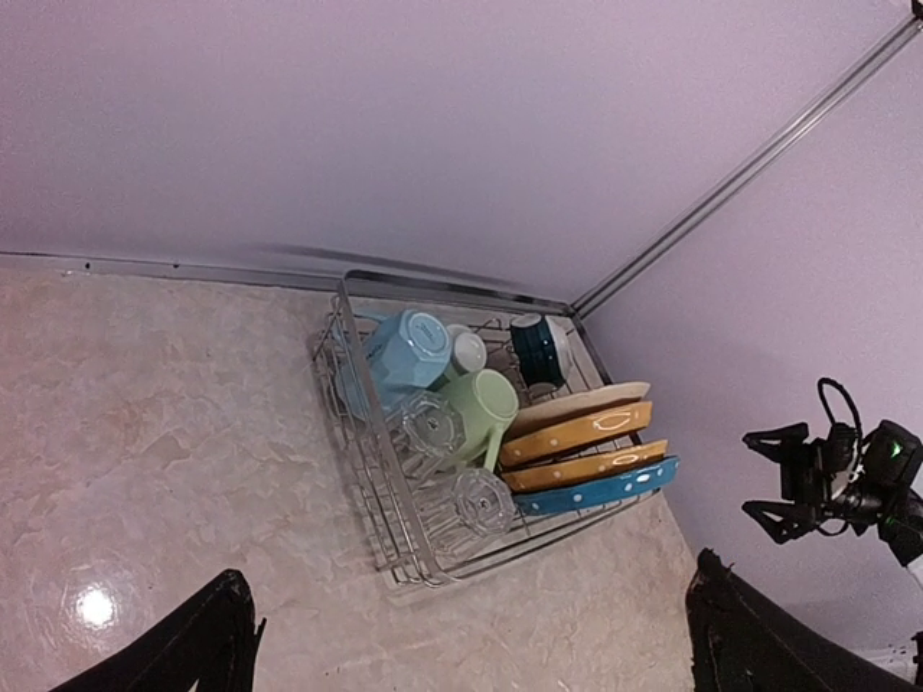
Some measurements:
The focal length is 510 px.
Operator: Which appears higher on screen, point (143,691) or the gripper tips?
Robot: In the camera image, the gripper tips appear higher than point (143,691).
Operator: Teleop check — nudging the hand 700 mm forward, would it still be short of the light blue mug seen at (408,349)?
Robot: no
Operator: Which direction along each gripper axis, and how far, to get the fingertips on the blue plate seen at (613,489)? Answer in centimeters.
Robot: The TCP reaches the blue plate seen at (613,489) after a tool-frame translation of 14.7 cm to the right, 24.3 cm down and 29.7 cm forward.
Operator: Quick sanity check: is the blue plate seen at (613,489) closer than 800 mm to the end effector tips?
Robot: yes
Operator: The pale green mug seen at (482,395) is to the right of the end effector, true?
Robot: yes
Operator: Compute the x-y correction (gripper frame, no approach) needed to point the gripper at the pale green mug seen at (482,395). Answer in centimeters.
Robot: Move the gripper 1.9 cm to the right and 16.7 cm down.
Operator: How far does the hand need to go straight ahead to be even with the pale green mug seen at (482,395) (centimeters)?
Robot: Estimated 35.2 cm.
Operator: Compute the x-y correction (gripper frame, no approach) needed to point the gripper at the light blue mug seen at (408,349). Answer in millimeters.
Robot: To center the light blue mug seen at (408,349) on the tool axis, the gripper moves 47 mm to the left and 113 mm down.
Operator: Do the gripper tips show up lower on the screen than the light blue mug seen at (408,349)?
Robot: Yes.
